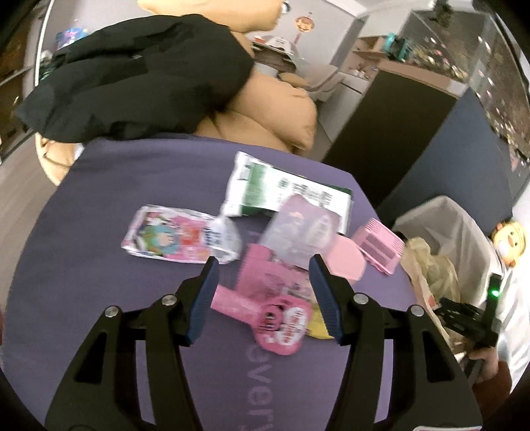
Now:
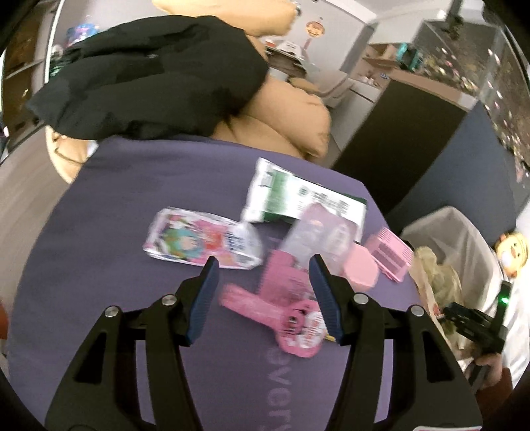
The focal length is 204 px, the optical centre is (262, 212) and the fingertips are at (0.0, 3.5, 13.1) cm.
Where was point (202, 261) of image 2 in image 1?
[180, 257]
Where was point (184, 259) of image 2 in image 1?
[161, 255]
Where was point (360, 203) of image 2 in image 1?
[345, 193]
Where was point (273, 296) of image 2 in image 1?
[250, 292]
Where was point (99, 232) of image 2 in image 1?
[83, 232]
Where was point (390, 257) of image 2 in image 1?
[379, 249]
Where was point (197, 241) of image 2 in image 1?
[174, 237]
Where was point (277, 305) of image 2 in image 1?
[254, 301]
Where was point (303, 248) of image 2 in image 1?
[283, 241]
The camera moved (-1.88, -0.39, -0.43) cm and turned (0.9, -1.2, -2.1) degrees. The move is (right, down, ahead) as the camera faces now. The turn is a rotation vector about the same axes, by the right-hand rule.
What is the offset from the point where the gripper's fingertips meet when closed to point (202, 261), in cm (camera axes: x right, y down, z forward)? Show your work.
In image 1: (180, 257)
Lens distortion: too large to triangulate
Depth by eye ≈ 17.5 cm
Right of the camera ≈ -5.4 cm
Down from the camera ≈ 4.5 cm
From the fingertips = (right, down, depth) − fingertips = (-5.4, 4.5, 17.5) − (0.0, 3.5, 13.1) = (-5.4, 1.0, 4.4) cm
Between the fingers? no
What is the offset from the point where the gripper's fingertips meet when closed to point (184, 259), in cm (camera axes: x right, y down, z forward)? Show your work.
In image 1: (161, 255)
Lens distortion: too large to triangulate
Depth by eye ≈ 16.9 cm
Right of the camera ≈ -7.0 cm
Down from the camera ≈ 4.2 cm
From the fingertips = (right, down, depth) − fingertips = (-7.0, 4.2, 16.9) − (0.0, 3.5, 13.1) = (-7.0, 0.7, 3.8) cm
Between the fingers? no
